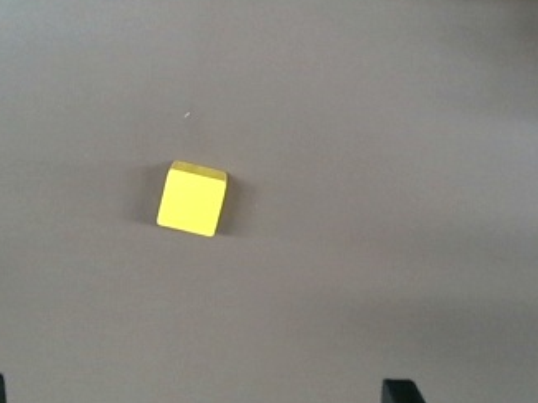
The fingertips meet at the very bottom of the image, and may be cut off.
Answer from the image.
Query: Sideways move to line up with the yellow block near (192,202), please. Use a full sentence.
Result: In the left-right direction, the yellow block near (192,202) is displaced from the claw by 2.7 centimetres to the left.
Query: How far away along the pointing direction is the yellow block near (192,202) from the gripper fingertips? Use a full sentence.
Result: The approach-axis offset between the TCP and the yellow block near (192,202) is 37.2 centimetres.
